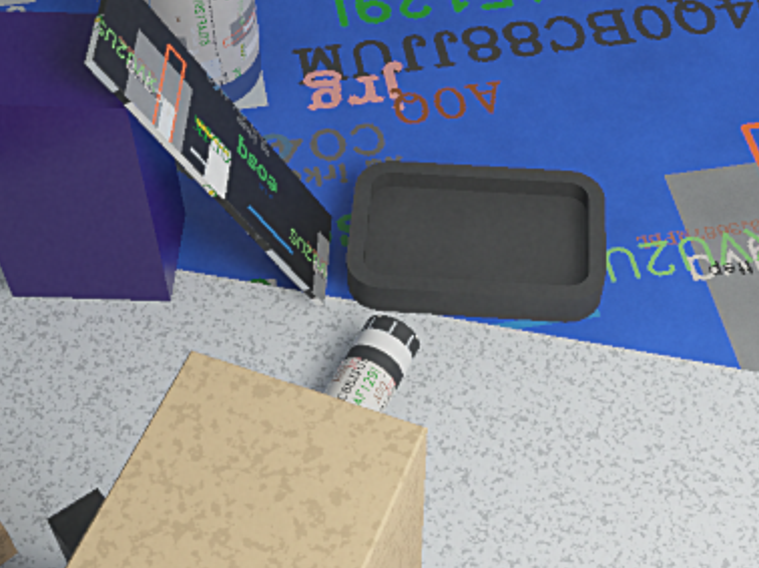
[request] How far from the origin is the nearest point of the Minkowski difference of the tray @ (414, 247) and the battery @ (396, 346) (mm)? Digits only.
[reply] 18
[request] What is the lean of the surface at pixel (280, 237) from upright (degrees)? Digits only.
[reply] 29
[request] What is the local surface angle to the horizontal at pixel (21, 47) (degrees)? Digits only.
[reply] 0
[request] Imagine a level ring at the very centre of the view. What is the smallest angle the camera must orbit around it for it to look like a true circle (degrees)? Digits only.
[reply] 38
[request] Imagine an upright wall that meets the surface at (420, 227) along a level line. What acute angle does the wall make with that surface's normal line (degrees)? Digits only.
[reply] 0
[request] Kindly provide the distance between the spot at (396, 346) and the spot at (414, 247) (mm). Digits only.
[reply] 70
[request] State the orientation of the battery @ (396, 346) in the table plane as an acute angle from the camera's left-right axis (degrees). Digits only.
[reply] 65
